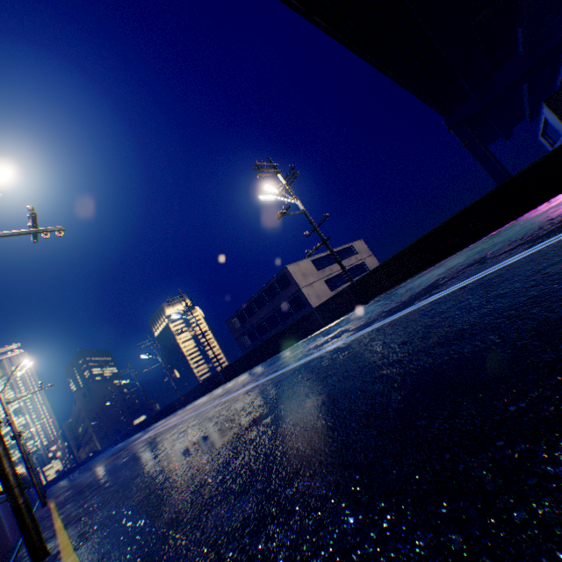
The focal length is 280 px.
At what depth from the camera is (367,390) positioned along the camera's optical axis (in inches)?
113

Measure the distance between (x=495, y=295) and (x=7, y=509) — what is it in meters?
12.9

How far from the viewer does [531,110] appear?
188 ft

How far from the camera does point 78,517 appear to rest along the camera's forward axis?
19.2ft

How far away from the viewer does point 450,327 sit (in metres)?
3.16

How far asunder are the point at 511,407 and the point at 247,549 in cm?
166

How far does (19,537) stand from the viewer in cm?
796

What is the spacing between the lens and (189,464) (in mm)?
4484

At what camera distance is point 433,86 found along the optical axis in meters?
29.3

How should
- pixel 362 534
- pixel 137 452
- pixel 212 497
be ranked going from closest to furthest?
pixel 362 534 < pixel 212 497 < pixel 137 452

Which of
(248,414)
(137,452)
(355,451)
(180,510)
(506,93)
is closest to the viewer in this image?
(355,451)

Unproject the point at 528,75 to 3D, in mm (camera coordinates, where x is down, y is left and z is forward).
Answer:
(-24710, -29662, 33719)

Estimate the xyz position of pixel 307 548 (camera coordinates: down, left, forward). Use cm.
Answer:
(130, -13, 136)

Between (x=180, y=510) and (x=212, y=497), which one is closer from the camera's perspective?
(x=212, y=497)

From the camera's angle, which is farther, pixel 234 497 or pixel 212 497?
pixel 212 497

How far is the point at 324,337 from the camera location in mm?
11023

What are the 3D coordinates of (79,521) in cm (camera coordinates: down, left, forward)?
(465, 391, 545)

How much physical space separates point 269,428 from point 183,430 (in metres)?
7.36

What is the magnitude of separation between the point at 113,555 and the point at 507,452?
11.8 feet

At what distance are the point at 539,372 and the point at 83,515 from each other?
322 inches

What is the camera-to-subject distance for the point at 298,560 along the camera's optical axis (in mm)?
1325

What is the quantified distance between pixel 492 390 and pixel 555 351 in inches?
17.0
